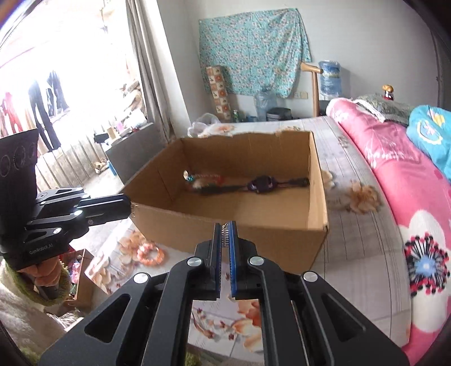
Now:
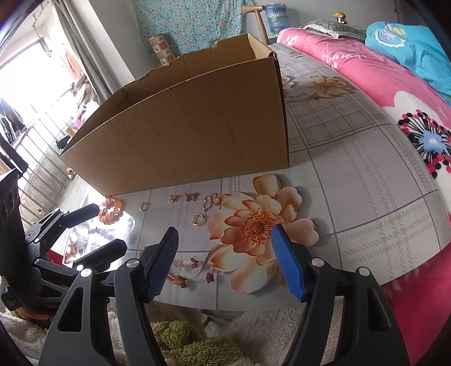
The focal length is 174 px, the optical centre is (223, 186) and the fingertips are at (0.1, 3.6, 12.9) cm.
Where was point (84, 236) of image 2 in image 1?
[117, 265]
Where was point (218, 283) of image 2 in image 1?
[235, 341]
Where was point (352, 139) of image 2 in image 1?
[360, 262]
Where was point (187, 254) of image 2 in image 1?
[218, 317]
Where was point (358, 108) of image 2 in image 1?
[376, 231]
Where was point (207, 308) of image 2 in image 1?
[223, 354]
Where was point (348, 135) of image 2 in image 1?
[359, 258]
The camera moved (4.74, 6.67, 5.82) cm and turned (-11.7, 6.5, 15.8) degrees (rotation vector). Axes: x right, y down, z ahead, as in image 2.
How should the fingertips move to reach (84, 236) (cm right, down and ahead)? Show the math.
In image 1: (117, 265)
Lens distortion: too large to triangulate
Depth by eye ~ 21.7 cm
Right of the camera ~ -23.9 cm
Down from the camera ~ 8.7 cm
From the fingertips = (right, down, depth) - fingertips = (-23.9, 8.7, 21.7) - (0.1, 3.6, 12.9) = (-24.0, 5.1, 8.8) cm
Between the fingers? no
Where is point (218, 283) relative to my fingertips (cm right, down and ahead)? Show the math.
In image 1: (235, 341)
Lens distortion: too large to triangulate
Depth by eye ~ 12.7 cm
Right of the camera ~ -0.4 cm
Down from the camera ~ 8.0 cm
From the fingertips = (right, down, depth) - fingertips = (-0.4, 8.0, 12.7) - (0.1, 3.6, 12.9) = (-0.5, 4.4, -0.2) cm
Between the fingers? no
